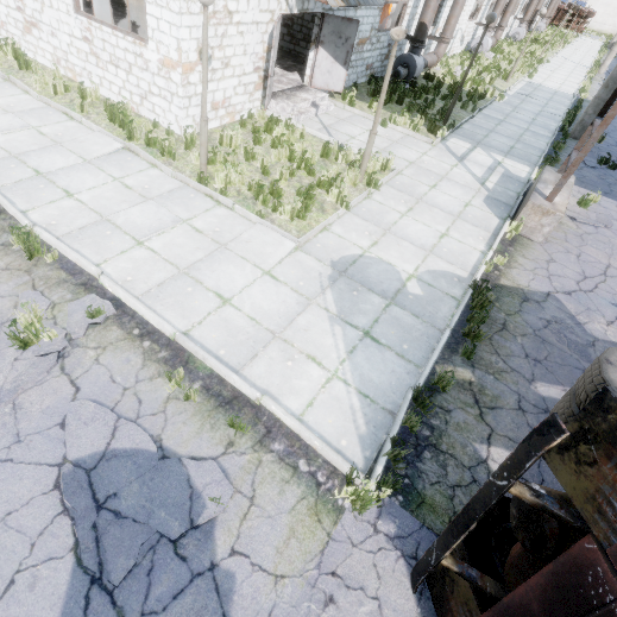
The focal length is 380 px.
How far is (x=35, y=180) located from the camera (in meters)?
7.08

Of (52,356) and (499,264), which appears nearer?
(52,356)

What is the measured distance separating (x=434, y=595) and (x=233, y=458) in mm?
2337

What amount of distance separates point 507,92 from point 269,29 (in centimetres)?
1571

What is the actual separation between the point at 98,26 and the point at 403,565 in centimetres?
1273

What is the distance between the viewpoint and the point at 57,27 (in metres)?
9.95

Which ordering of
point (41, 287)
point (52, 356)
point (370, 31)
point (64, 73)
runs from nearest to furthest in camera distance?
point (52, 356) < point (41, 287) < point (64, 73) < point (370, 31)

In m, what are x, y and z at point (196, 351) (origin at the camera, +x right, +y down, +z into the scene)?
(-1.51, 0.57, 5.04)

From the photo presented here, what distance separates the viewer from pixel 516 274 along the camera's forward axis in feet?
26.8

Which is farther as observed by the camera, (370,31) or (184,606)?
(370,31)

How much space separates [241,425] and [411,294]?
4027 millimetres

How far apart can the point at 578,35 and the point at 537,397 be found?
2607 inches

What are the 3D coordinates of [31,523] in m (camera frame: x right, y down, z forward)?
(-2.61, 2.02, 3.51)

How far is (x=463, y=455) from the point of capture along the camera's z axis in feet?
16.4

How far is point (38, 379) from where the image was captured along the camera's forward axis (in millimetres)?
4368

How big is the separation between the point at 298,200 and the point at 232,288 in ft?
9.22

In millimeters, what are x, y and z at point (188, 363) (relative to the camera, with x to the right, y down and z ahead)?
(-1621, 724, 5043)

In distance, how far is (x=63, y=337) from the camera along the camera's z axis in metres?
4.81

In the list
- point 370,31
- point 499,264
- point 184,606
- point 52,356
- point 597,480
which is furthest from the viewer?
point 370,31

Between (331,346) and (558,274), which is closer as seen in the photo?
(331,346)

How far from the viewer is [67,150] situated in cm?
804

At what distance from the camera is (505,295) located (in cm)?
757

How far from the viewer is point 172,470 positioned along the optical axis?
4.07 m
